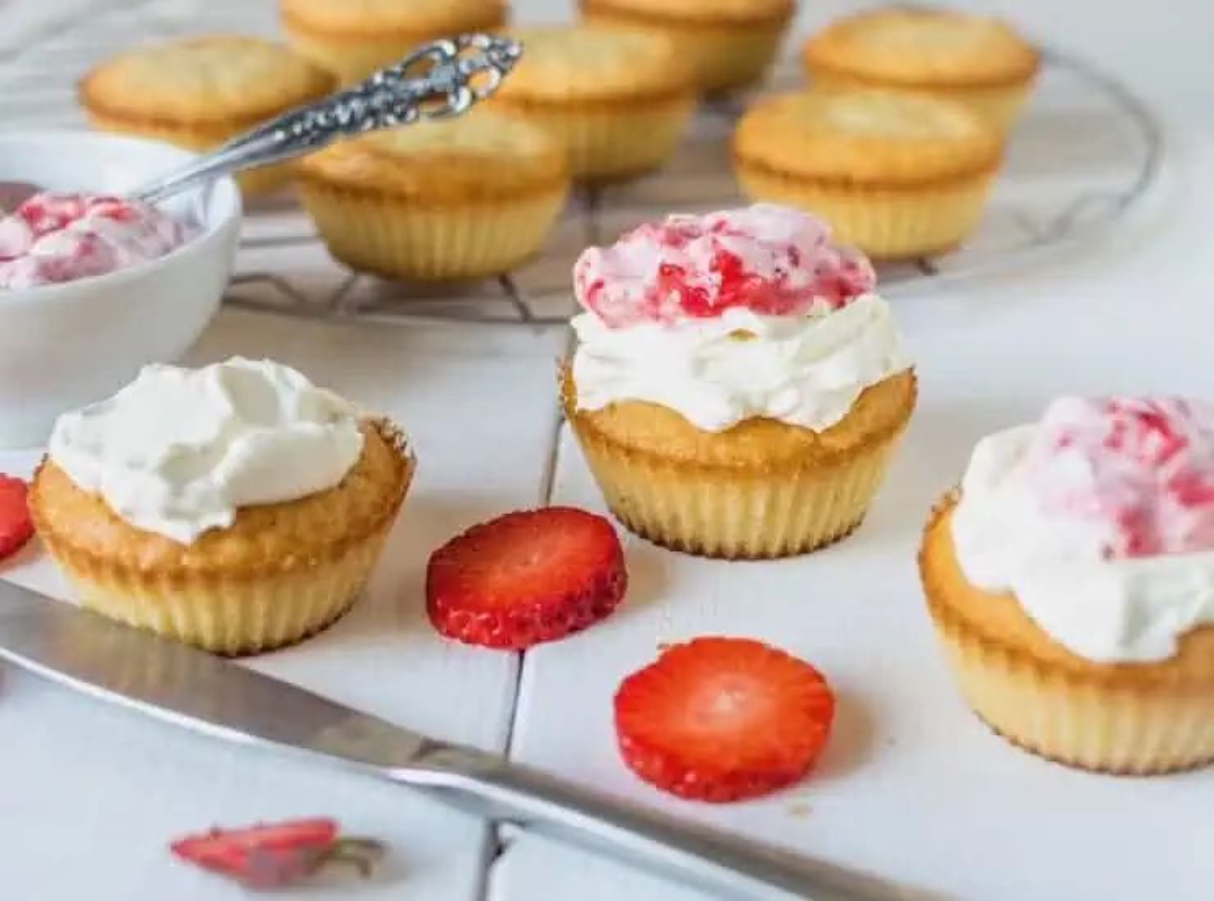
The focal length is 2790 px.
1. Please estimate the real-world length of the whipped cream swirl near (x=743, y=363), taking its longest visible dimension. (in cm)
About 6.5 cm.
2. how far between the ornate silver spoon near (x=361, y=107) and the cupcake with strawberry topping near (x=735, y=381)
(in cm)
About 13.6 cm.
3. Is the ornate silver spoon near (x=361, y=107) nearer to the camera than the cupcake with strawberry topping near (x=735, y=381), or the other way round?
The cupcake with strawberry topping.
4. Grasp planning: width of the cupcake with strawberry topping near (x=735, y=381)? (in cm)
About 7.1 cm.
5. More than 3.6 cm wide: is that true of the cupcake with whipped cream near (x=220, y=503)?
Yep.
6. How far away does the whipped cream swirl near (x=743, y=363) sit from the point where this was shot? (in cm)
About 54.3 cm.
